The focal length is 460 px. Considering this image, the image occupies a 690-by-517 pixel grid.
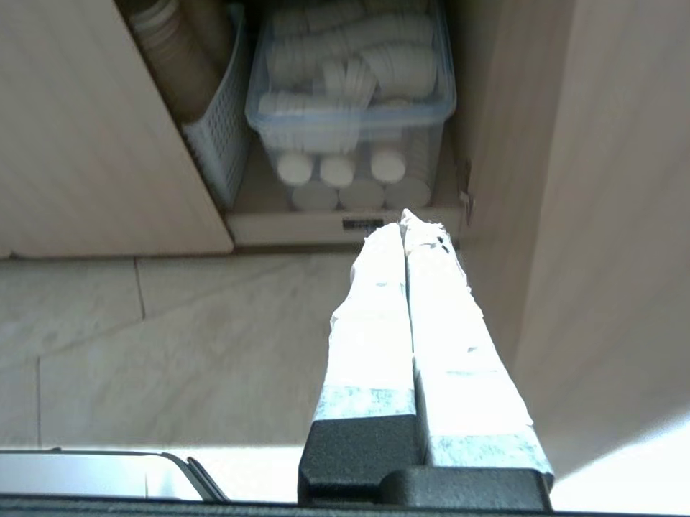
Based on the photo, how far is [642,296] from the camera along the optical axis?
10.40 inches

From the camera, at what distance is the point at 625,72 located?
0.820 ft

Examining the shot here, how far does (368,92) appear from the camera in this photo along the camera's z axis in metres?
0.732

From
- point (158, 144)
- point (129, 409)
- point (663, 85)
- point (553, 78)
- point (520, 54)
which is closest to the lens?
point (663, 85)

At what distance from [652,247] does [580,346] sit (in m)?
0.130

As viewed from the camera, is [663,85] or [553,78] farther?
[553,78]

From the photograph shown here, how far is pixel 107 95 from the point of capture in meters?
0.576

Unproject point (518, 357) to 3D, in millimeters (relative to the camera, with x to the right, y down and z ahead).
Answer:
(191, 110, 503)

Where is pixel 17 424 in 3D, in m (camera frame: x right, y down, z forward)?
(-0.524, 0.266, 0.764)

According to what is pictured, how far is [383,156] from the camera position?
73.0 centimetres

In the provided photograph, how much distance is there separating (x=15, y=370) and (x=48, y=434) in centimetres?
14.7

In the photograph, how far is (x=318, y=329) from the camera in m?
0.811

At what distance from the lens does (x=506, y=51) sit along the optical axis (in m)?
0.457

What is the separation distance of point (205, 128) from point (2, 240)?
446 millimetres

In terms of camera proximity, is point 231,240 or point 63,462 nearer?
point 63,462

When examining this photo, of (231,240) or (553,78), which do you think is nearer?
(553,78)

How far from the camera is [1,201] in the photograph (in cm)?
75.1

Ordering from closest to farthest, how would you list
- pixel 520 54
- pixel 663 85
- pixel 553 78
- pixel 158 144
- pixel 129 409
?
pixel 663 85 → pixel 553 78 → pixel 520 54 → pixel 158 144 → pixel 129 409

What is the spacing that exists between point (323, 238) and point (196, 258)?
263mm

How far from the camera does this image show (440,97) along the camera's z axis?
2.145 feet

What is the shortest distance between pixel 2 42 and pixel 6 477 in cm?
45.4

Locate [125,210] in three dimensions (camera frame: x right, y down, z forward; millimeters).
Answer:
(-352, -77, 764)

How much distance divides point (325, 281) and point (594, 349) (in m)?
0.577
